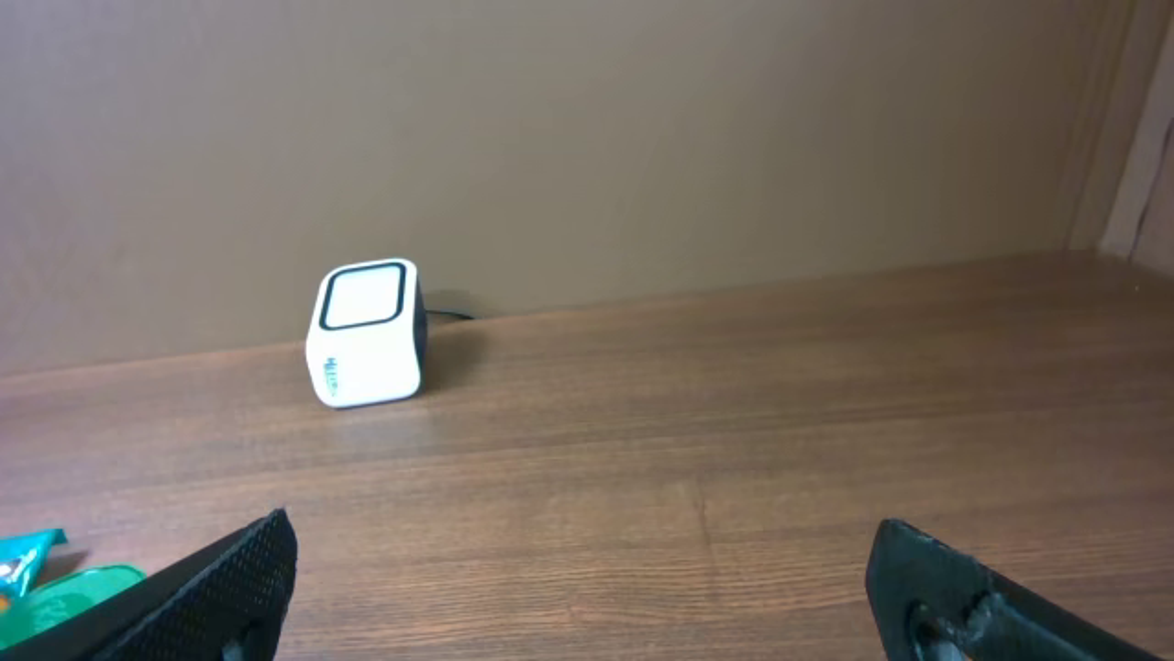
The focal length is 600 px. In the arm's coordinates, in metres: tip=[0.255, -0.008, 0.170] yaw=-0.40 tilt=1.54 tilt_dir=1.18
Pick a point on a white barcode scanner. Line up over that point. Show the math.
White barcode scanner: pixel (369, 324)
Where the gripper would land: below the picture
Offset right in the picture ≈ -0.195 m
Offset up in the picture ≈ 0.374 m
Picture right, in the arm's axes = (cos(yaw), sin(yaw)) = (cos(-0.40), sin(-0.40)) = (0.921, -0.389)
Picture up, in the arm's axes = (-sin(yaw), cos(yaw)) = (0.389, 0.921)
Move = offset right * picture right + offset up * picture up = -0.195 * (0.921, -0.389) + 0.374 * (0.389, 0.921) = (-0.034, 0.420) m
Goal = tip + move = (0.255, -0.008) + (-0.034, 0.420) = (0.221, 0.412) m
Length of the move = sqrt((-0.034)^2 + 0.420^2) = 0.421 m
Lined up before moving (within 0.02 m)? 0.421 >= 0.02, so no
